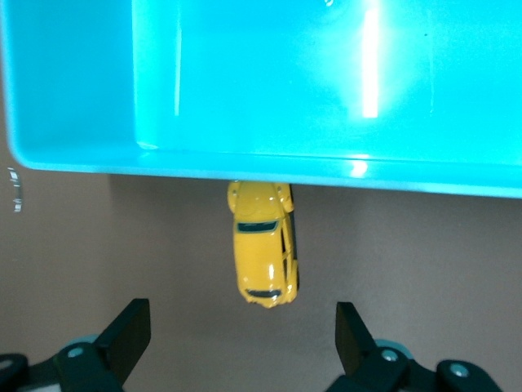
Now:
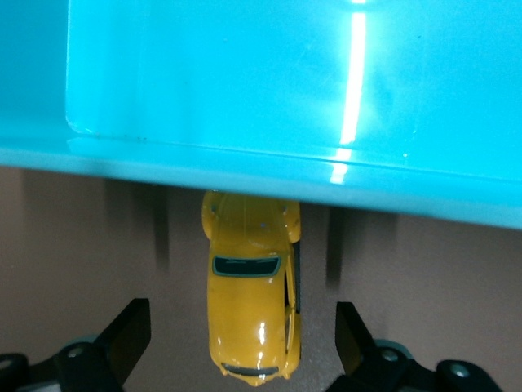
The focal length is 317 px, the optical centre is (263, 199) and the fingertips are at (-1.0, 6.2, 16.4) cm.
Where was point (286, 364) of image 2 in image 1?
[287, 289]
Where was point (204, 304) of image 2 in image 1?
[232, 253]
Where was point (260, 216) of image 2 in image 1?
[264, 195]
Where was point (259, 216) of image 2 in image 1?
[264, 194]
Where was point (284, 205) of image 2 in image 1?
[279, 186]
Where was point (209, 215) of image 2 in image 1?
[232, 196]
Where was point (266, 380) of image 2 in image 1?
[276, 302]
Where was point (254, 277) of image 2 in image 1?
[261, 233]
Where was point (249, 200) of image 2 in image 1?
[257, 186]
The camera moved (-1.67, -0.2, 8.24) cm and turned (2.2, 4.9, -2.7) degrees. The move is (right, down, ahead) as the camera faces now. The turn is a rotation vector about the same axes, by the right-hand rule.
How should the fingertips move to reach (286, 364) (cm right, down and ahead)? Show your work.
Same point in image 1: (287, 289)
Lens distortion: small
Without the rotation = (287, 289) rotated by (-2.2, -4.9, 2.7) degrees = (255, 302)
Disparity in y = 302 - 364 = -62 px
Pixels from centre = 302 - 199 = 103 px
Depth = (focal length * move down - pixels from centre * move ahead) / disparity = (317 * (-0.2) - 103 * 8.24) / (-62) = (-63.4 - 848.72) / (-62) = -912.12 / (-62) = 14.7 cm
Right of the camera = (x - centre x) * depth / focal length = (286 - 263) * 14.7 / 317 = 1.1 cm
Down from the camera = (y - centre y) * depth / focal length = (364 - 199) * 14.7 / 317 = 7.7 cm
Offset = (right, down, depth) - fingertips = (1.1, 7.7, 14.7) - (-1.0, 6.2, 16.4) = (2.1, 1.5, -1.7) cm
Between the fingers? maybe
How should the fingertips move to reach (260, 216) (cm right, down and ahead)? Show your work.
Same point in image 1: (264, 195)
Lens distortion: small
Without the rotation = (264, 195) rotated by (-2.2, -4.9, 2.7) degrees = (237, 207)
Disparity in x = 237 - 260 = -23 px
Pixels from centre = 237 - 263 = -26 px
Depth = (focal length * move right - pixels from centre * move ahead) / disparity = (317 * (-1.67) - (-26) * 8.24) / (-23) = (-529.39 - (-214.24)) / (-23) = -315.15 / (-23) = 13.7 cm
Right of the camera = (x - centre x) * depth / focal length = (260 - 263) * 13.7 / 317 = -0.1 cm
Down from the camera = (y - centre y) * depth / focal length = (216 - 199) * 13.7 / 317 = 0.7 cm
Offset = (right, down, depth) - fingertips = (-0.1, 0.7, 13.7) - (-1.0, 6.2, 16.4) = (0.9, -5.5, -2.7) cm
Between the fingers? no
